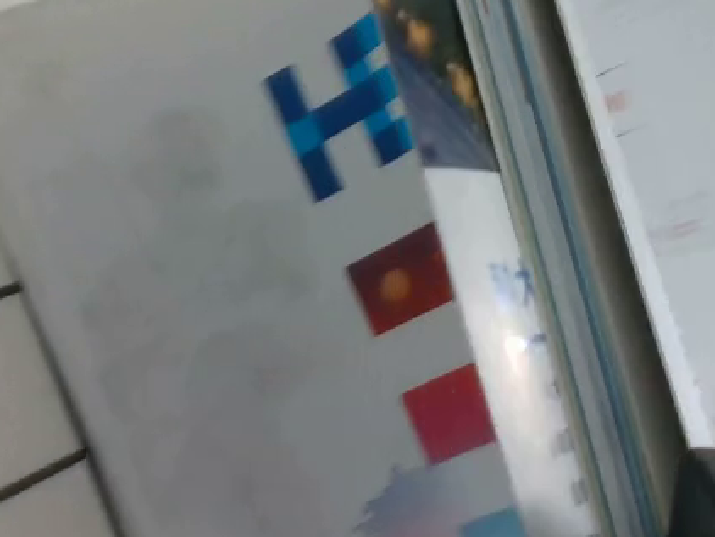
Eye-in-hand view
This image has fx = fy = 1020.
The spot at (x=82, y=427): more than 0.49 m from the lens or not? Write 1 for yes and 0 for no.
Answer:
0
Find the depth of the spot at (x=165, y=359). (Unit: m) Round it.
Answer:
Approx. 0.25 m.
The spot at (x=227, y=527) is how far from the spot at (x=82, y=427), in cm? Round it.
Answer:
Approx. 4 cm.
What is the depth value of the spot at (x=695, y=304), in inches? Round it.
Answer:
Approx. 20 in.
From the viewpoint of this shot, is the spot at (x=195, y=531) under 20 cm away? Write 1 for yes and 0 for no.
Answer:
0
